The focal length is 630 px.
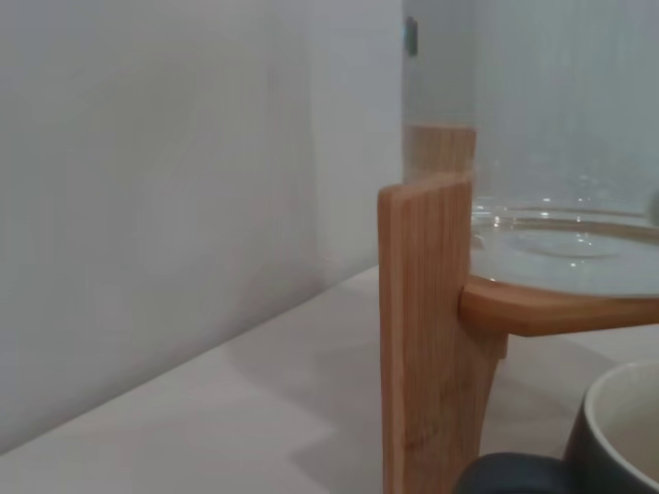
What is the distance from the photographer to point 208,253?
1.307 feet

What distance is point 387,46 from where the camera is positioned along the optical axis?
0.480 m

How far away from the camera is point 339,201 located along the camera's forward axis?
18.93 inches

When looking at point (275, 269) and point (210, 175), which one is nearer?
point (210, 175)

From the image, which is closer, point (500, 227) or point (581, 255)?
point (581, 255)

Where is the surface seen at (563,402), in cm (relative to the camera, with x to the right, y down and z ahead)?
(12.7, 8.1, 33.5)

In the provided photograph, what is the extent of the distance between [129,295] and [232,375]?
76 mm

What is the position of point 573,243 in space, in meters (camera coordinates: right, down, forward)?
(0.102, -0.003, 0.259)

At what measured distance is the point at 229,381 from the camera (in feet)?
1.207

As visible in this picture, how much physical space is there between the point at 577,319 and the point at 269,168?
0.251m

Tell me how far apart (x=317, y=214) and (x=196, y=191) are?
113 mm

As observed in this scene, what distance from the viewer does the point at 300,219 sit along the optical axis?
17.85 inches

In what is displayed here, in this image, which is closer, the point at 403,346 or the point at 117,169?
the point at 403,346

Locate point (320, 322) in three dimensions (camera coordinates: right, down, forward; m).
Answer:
(-0.001, 0.050, 0.431)

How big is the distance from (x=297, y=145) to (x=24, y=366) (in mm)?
218

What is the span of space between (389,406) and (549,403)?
0.142m

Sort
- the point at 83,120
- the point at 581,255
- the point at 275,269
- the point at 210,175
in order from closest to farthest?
the point at 581,255
the point at 83,120
the point at 210,175
the point at 275,269

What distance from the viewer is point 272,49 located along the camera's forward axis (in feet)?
1.307

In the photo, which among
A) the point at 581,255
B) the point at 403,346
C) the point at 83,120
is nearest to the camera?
the point at 403,346

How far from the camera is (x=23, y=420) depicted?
334 mm

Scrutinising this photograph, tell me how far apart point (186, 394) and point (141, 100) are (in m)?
0.165

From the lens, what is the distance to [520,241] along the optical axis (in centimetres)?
26.8

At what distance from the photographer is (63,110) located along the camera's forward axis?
311 mm
